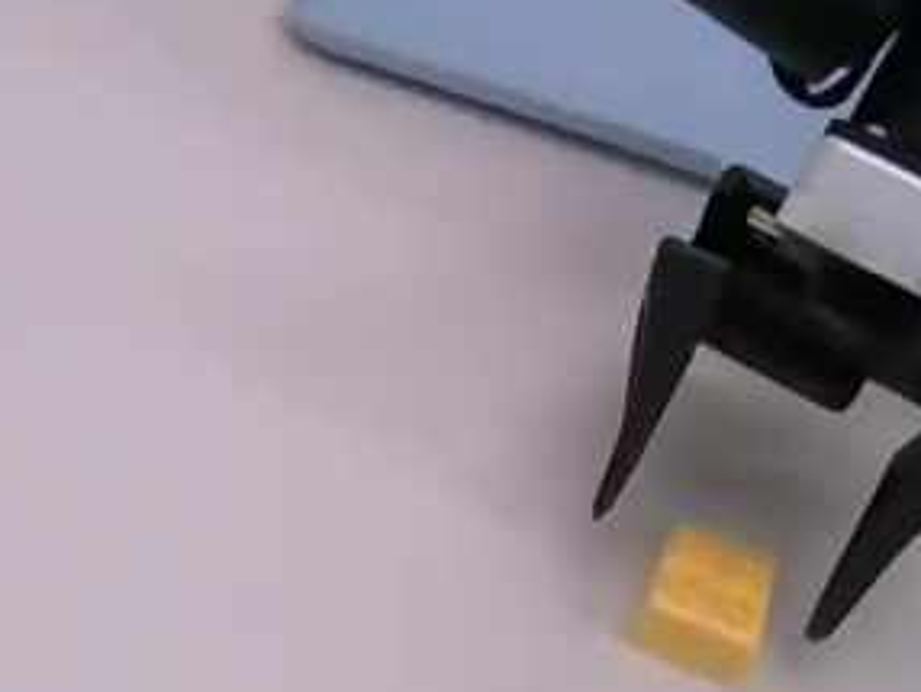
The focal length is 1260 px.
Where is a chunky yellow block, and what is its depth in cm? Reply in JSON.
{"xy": [700, 619], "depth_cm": 34.0}
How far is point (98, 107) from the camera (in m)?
0.48
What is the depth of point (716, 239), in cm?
34.4
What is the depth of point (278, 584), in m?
0.34
